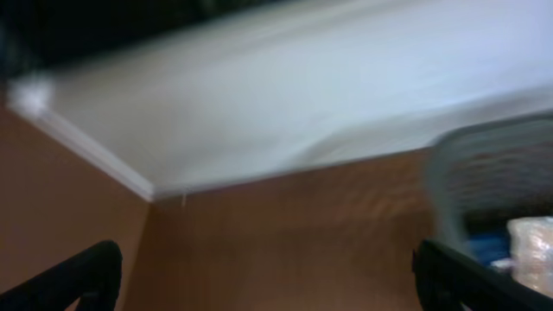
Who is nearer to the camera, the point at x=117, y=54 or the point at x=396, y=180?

The point at x=117, y=54

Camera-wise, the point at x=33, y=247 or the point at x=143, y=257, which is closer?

The point at x=33, y=247

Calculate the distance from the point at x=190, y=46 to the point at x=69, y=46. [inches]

Roughly 8.6 inches

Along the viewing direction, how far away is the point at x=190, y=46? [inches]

Roughly 18.0 inches

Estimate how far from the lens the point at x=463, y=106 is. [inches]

Roughly 21.6 inches

